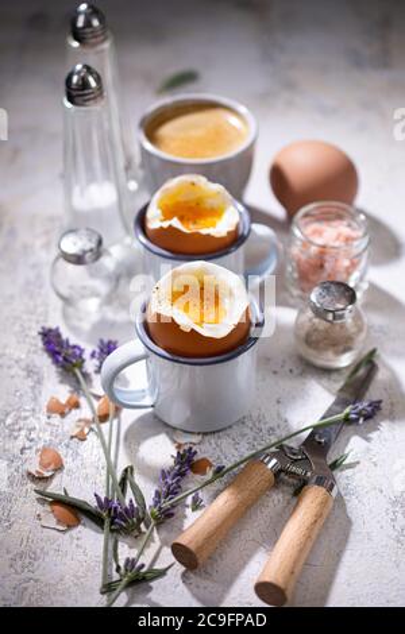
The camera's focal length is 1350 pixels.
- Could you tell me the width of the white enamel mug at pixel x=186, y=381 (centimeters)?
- 7.3 cm.
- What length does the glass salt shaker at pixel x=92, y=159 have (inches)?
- 4.1 in.
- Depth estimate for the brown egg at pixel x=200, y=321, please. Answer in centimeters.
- 62.0 cm.
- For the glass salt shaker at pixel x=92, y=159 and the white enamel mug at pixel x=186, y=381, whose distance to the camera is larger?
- The glass salt shaker.
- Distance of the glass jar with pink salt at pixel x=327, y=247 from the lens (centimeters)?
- 71.6 cm.
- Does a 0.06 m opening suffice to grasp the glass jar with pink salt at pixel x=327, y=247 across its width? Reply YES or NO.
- YES.
